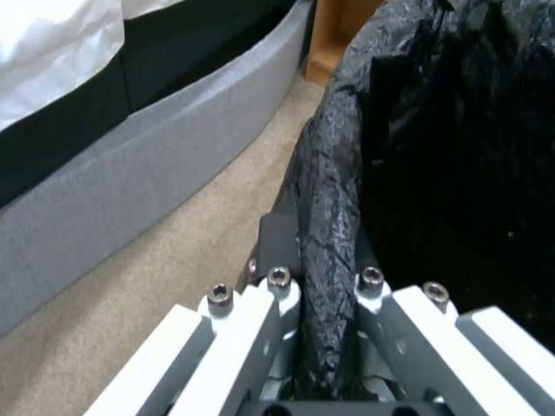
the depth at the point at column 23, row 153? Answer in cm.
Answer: 36.6 centimeters from the camera.
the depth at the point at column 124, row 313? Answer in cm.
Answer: 51.0 centimeters from the camera.
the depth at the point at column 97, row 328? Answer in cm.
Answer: 48.9 centimeters from the camera.
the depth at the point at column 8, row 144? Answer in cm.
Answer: 34.6 centimeters from the camera.
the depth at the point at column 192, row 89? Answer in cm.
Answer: 59.2 centimeters from the camera.
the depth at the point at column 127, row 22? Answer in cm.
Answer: 42.5 centimeters from the camera.
